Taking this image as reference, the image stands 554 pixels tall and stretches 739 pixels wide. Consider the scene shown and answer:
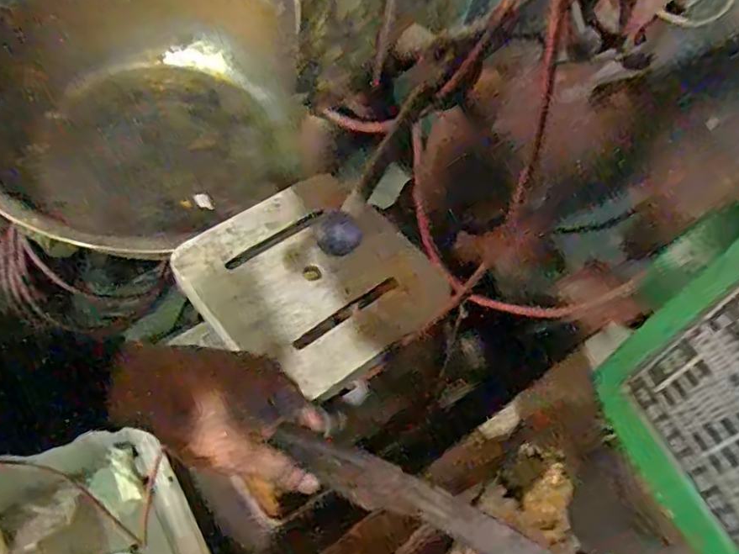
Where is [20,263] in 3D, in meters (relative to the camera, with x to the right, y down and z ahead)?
(-0.693, -0.027, 1.095)

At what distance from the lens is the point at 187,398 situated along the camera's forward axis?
0.374 m

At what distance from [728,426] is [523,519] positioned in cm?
23.9

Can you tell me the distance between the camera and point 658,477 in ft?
0.642

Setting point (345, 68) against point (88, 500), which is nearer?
point (345, 68)

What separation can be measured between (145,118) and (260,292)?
2.153 ft

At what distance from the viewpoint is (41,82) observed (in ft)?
3.380

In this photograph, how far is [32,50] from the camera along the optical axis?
3.172 ft

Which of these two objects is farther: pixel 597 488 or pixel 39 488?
pixel 39 488

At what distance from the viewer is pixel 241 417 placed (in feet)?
1.219

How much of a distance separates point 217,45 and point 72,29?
0.285 meters

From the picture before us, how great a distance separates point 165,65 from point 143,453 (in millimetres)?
890

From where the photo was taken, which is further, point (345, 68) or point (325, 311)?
point (325, 311)

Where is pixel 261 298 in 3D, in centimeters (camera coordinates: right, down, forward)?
(-13.2, 2.5, 69.4)

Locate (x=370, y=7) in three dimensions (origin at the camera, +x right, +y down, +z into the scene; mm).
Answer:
(-1, -196, 425)

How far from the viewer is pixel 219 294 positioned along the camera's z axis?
27.47 inches

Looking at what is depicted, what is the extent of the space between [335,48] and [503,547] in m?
0.367

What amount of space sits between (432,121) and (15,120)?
33.27 inches

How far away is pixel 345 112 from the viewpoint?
1.647ft

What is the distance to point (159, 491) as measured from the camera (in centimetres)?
127.0

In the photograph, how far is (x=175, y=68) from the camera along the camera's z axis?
1176 mm

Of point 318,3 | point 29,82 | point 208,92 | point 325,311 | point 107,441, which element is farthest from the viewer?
point 107,441

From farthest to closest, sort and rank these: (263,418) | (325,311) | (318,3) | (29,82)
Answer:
(29,82) → (325,311) → (318,3) → (263,418)
